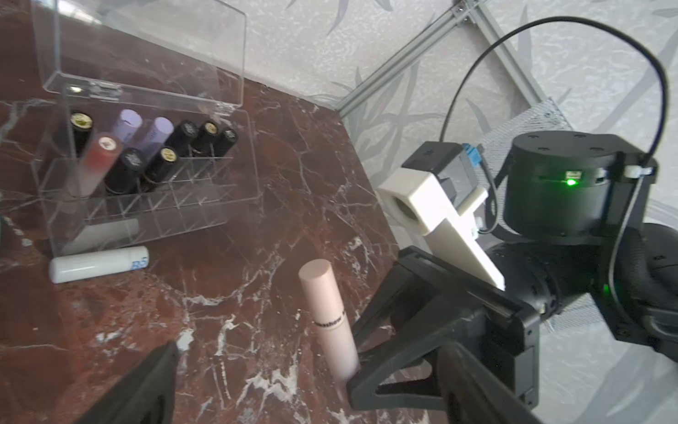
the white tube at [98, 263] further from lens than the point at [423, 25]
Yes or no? no
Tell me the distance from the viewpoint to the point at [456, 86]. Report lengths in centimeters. Maybe 74.7 centimeters.
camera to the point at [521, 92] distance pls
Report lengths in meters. Somewhere near 0.677 meters.
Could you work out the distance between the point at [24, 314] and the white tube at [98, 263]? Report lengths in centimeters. Around 5.2 centimeters.
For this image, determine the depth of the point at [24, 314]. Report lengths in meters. The camera is 0.203 meters from the point at [24, 314].
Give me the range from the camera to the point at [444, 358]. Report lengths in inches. 3.8 inches, roughly.
